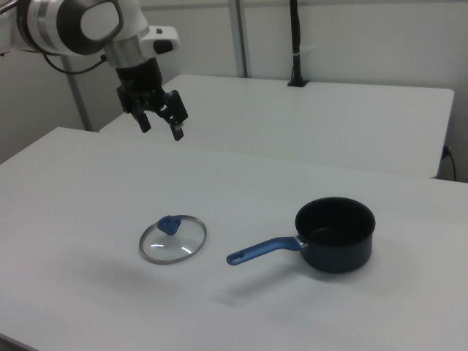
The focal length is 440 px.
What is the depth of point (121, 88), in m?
0.864
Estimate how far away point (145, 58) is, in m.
0.764
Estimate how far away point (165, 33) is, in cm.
76.7
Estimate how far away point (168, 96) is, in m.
0.797
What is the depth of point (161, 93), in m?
0.816
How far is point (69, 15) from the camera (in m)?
0.630
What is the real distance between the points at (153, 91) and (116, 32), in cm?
13.6
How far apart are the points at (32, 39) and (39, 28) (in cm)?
3.7
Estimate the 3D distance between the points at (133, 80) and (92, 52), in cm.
11.3
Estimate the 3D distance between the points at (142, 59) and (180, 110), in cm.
11.6
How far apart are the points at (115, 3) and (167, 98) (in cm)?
18.3
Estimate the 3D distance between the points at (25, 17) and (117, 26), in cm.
13.5
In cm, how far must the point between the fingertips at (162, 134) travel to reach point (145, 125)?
4.5
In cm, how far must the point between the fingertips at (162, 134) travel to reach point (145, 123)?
4.7
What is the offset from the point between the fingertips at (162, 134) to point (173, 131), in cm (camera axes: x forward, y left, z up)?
-4.8, -2.9, 0.1
